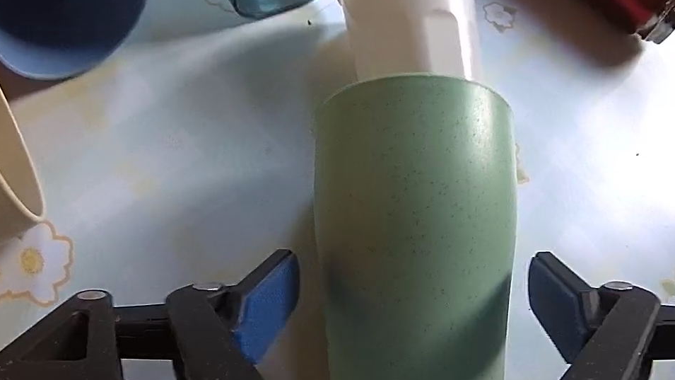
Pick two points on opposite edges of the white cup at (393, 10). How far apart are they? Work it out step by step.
Real span: about 5.4 cm
Endpoints: (345, 13), (474, 6)
Apparent span = sqrt((474 - 345)^2 + (13 - 6)^2) = 129 px
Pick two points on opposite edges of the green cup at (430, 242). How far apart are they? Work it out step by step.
Real span: about 5.3 cm
Endpoints: (317, 242), (514, 242)
Apparent span = 514 - 317 = 197 px
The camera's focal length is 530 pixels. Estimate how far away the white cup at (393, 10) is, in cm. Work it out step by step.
Depth = focal length * real span / apparent span = 530 * 5.4 / 129 = 22.2 cm
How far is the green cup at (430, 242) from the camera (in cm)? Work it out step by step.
Depth = focal length * real span / apparent span = 530 * 5.3 / 197 = 14.3 cm
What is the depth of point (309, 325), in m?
0.178
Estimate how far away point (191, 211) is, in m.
0.185
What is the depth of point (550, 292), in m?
0.122
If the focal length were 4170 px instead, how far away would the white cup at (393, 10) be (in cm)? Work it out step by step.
Depth = focal length * real span / apparent span = 4170 * 5.4 / 129 = 174.6 cm
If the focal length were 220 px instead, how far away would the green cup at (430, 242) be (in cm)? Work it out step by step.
Depth = focal length * real span / apparent span = 220 * 5.3 / 197 = 5.9 cm
